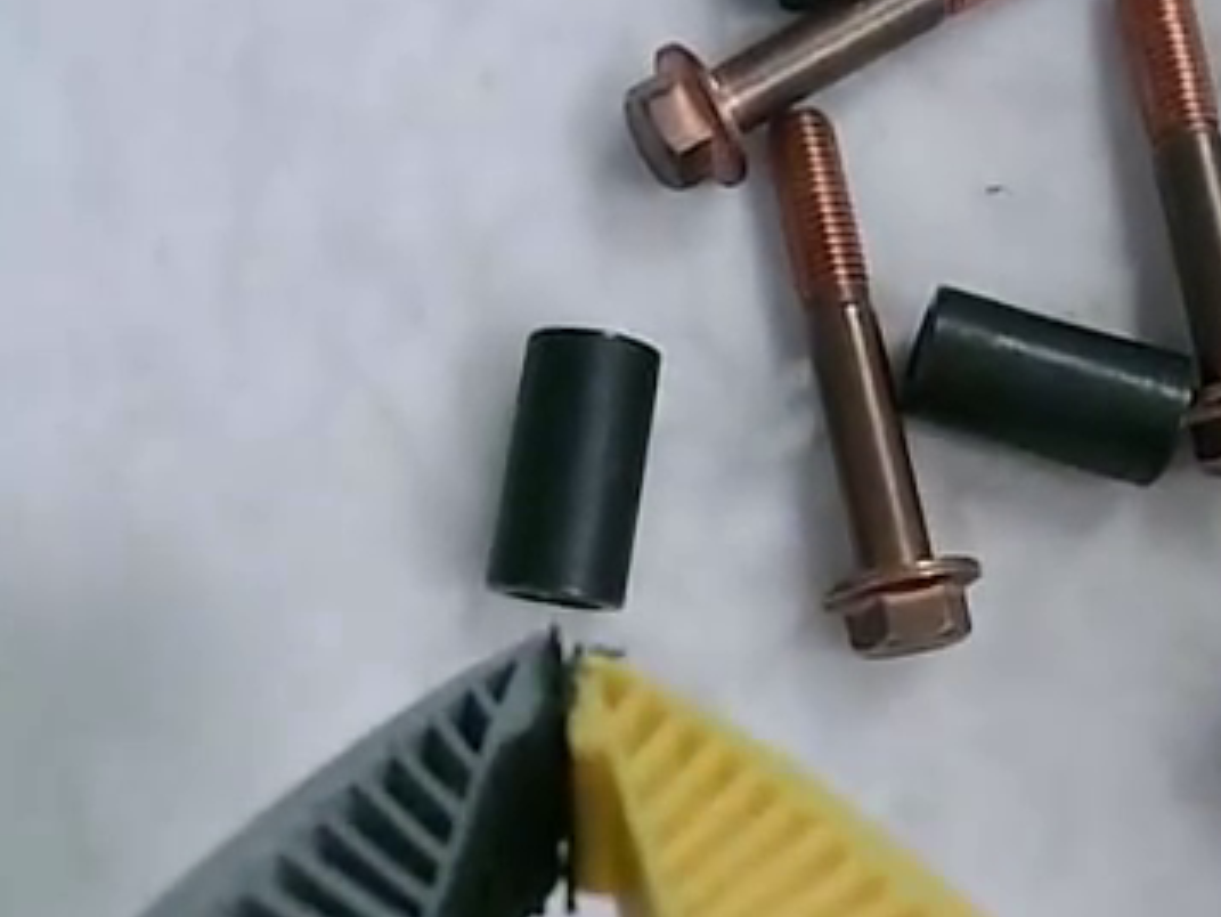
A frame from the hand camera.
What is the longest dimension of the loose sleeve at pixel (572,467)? 3.5 cm.
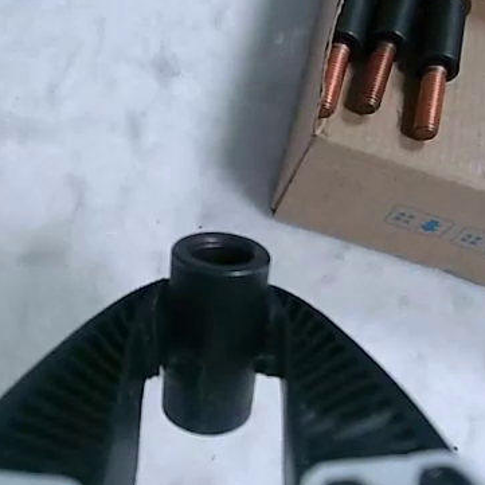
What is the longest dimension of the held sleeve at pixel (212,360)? 4.2 cm.
